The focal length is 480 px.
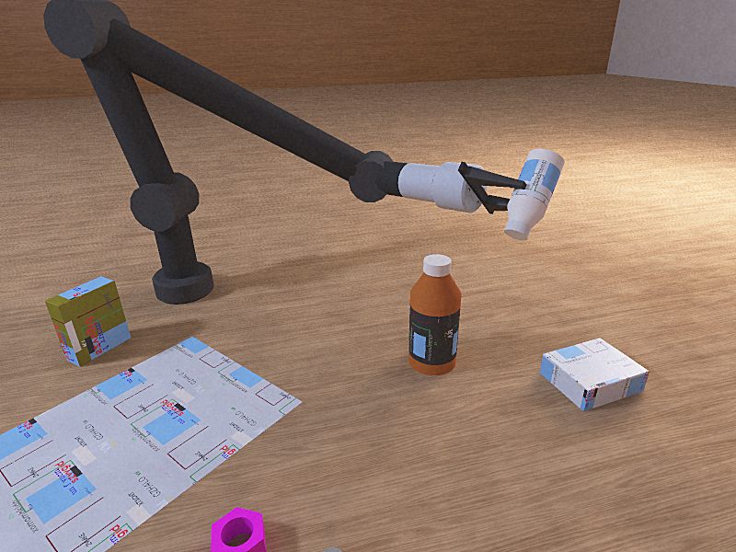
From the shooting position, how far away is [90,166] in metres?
1.509

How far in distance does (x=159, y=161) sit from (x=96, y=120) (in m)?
2.076

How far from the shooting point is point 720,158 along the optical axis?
145.2cm

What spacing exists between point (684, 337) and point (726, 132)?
5.305ft

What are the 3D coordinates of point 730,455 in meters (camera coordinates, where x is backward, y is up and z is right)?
(-0.451, -0.169, 0.340)

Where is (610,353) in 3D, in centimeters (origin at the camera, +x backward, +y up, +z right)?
(-54.8, -8.9, 27.6)

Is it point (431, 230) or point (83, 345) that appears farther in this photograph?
point (431, 230)

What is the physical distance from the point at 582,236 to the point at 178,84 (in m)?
0.748

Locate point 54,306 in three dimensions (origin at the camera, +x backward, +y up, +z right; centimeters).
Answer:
(-55.5, -3.6, -36.2)

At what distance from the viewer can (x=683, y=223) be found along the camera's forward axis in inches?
38.74

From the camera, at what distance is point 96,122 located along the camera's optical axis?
226.8 centimetres

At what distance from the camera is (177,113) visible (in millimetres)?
2490

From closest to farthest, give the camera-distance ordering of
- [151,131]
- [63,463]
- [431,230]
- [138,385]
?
[63,463] < [138,385] < [151,131] < [431,230]

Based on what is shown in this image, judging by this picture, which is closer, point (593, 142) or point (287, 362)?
point (287, 362)

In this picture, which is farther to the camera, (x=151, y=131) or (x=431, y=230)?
(x=431, y=230)

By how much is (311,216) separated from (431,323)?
59.0cm

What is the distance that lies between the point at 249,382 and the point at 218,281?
28.0 cm

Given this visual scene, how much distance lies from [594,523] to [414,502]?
147mm

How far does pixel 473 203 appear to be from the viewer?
0.657 m

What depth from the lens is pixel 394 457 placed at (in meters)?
0.456

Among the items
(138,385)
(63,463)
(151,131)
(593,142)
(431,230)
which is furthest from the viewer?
(593,142)

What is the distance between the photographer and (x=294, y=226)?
1004 mm

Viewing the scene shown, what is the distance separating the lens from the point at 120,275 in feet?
2.669
